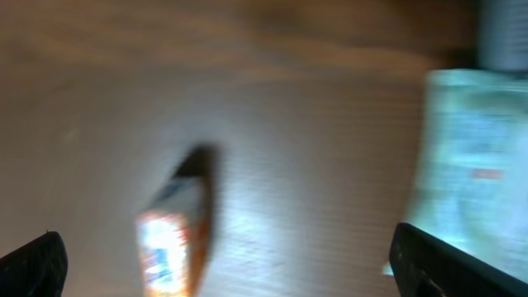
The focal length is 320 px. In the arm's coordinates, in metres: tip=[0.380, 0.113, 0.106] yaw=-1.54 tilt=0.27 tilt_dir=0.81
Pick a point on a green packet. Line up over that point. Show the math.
Green packet: pixel (476, 207)
Spot straight below the gripper: (257, 152)
Error right in the picture ≈ 0.115 m
Error up in the picture ≈ -0.015 m
Picture right, in the arm's axes = (cos(yaw), sin(yaw)) = (cos(-1.54), sin(-1.54)) = (0.031, -1.000)
Picture up, in the arm's axes = (-sin(yaw), cos(yaw)) = (1.000, 0.031)
Move = error right * picture right + error up * picture up = 0.115 * (0.031, -1.000) + (-0.015) * (1.000, 0.031) = (-0.011, -0.115) m
Target = tip + move = (0.380, 0.113) + (-0.011, -0.115) = (0.369, -0.002) m
Length of the move = sqrt((-0.011)^2 + (-0.115)^2) = 0.116 m
Already lined up (within 0.02 m)? 0.116 >= 0.02, so no
